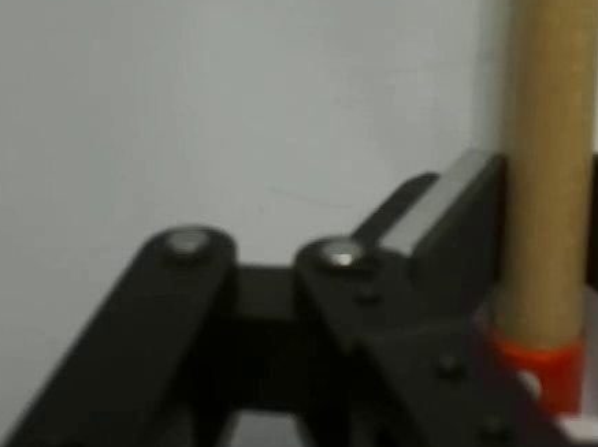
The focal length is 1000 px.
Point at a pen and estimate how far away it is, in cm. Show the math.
Pixel: (560, 58)
Endpoints: (505, 89), (597, 96)
Size in the image = √((597 − 505)² + (96 − 89)²) = 92 px
True size ≈ 1.3 cm
Depth = focal length × true size / size in the image = 1000 × 1.3 / 92 = 14.1 cm
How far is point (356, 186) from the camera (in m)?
0.16
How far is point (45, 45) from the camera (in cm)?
15.6
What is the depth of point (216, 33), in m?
0.15
